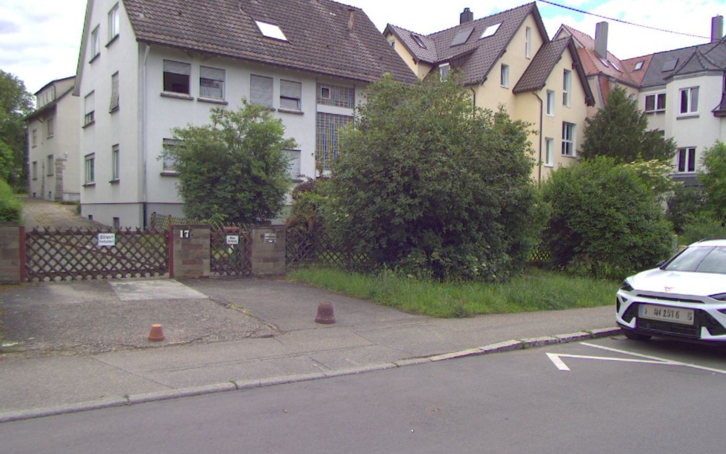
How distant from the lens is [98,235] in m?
10.9

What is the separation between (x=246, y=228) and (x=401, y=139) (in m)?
4.31

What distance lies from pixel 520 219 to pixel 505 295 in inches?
251

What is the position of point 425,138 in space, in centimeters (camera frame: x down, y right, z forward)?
(-170, 124, 1116)

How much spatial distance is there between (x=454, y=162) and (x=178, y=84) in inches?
509

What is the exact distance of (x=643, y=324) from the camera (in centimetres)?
713

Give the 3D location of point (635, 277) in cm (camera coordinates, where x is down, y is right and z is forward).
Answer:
(66, 362, 768)

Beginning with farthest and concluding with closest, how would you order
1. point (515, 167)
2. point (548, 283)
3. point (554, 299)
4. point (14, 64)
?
point (14, 64), point (515, 167), point (548, 283), point (554, 299)

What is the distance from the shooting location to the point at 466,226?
12.1 m

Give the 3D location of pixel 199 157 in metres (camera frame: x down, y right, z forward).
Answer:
(-2.06, -5.04, 16.51)

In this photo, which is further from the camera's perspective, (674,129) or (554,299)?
(674,129)

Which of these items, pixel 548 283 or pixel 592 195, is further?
pixel 592 195

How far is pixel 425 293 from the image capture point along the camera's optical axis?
778cm

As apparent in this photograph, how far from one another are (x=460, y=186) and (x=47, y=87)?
4221 cm

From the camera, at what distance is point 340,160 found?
40.9 ft

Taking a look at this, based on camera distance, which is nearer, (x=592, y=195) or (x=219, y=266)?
(x=219, y=266)

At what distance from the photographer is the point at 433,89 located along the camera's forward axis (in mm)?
11921

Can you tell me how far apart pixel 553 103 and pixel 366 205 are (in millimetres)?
26802

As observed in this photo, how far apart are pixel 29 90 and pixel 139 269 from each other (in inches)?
2018

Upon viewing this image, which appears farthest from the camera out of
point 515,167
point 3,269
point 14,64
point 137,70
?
point 14,64

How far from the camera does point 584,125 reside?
35.2 m

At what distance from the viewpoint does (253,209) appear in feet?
42.4

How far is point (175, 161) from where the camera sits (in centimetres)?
2027
